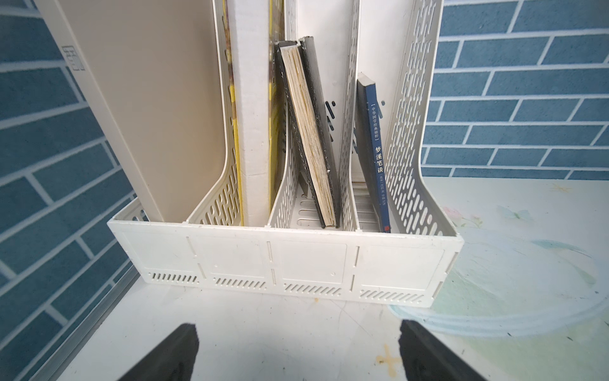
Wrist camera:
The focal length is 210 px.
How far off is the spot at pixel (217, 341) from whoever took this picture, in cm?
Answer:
19.8 cm.
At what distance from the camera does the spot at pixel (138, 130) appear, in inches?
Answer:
6.9 in.
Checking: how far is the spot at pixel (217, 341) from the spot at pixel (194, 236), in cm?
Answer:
9.3 cm.
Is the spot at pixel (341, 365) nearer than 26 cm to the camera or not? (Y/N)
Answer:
Y.
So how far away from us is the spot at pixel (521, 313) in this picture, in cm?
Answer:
21.2 cm.
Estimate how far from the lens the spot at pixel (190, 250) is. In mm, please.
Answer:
216 mm.
